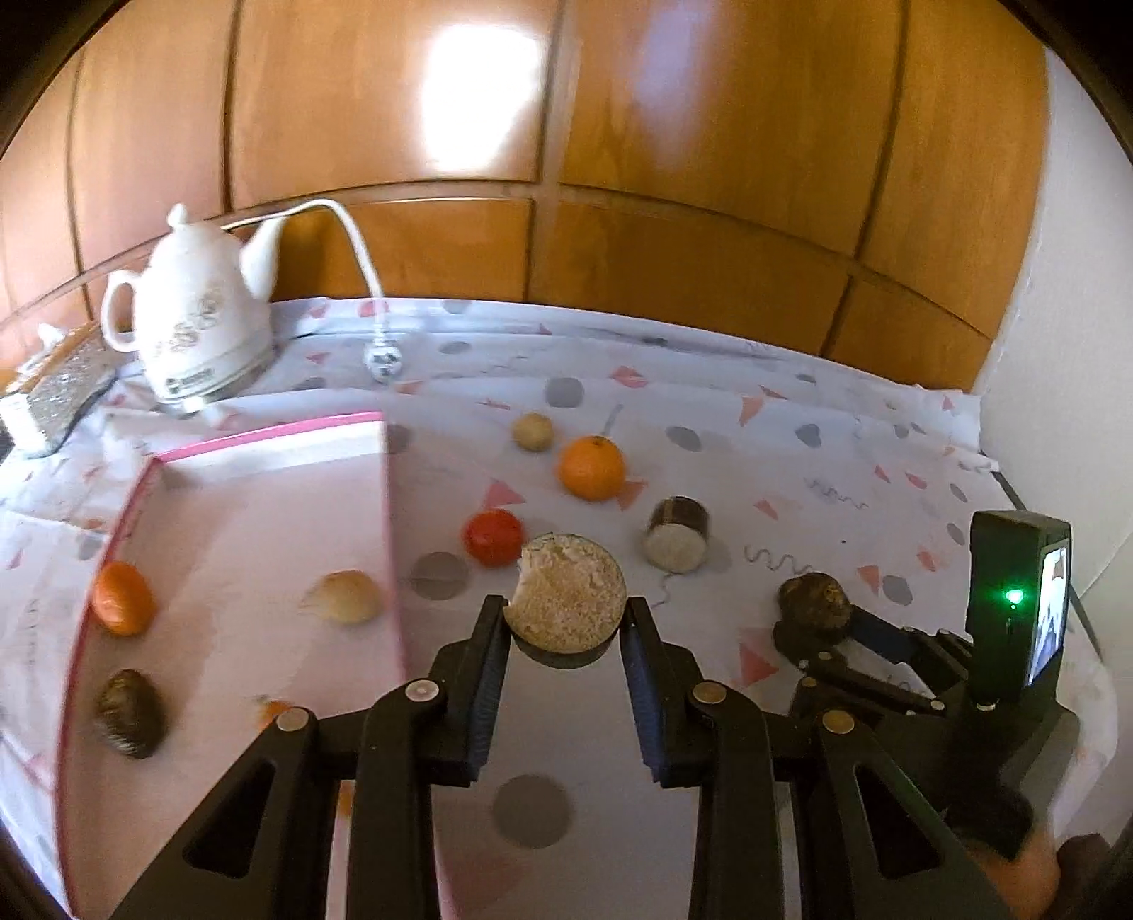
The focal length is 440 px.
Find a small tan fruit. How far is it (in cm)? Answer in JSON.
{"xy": [532, 429], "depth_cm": 28.3}
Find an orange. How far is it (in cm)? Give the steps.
Location: (592, 464)
Edge pixels: (557, 468), (624, 468)
Span in pixels = 624 - 557 = 67 px
True span ≈ 4.0 cm
Distance = focal length × true span / span in pixels = 440 × 4.0 / 67 = 26.3 cm
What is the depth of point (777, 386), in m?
0.421
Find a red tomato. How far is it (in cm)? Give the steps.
Location: (493, 538)
Edge pixels: (464, 545), (523, 530)
Span in pixels = √((523 - 464)² + (545 - 530)²) = 61 px
True span ≈ 3.0 cm
Distance = focal length × true span / span in pixels = 440 × 3.0 / 61 = 21.6 cm
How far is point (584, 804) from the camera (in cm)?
13.6
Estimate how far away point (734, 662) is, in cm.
19.3
